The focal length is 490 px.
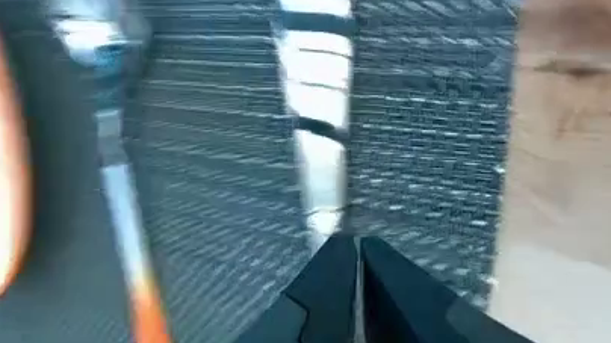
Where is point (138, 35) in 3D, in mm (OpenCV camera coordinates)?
(-56, -46, 166)

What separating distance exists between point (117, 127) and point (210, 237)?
5.6cm

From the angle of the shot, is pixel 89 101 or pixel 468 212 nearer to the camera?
pixel 468 212

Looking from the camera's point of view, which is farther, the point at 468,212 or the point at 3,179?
the point at 3,179

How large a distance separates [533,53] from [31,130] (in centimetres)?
20.2

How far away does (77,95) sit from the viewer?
0.633 feet

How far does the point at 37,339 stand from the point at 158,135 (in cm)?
17.9

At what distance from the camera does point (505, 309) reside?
5.11 inches

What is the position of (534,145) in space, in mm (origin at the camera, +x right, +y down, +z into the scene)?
(54, -6, 114)

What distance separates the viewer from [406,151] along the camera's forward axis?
130 mm

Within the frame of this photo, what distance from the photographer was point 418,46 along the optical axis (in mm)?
120

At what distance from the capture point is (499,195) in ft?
0.399

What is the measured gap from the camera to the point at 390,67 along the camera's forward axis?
12.5cm

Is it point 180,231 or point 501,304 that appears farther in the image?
point 180,231

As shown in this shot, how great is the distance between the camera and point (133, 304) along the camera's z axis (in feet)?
0.718

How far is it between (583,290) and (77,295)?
0.220 meters

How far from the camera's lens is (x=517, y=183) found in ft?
0.389
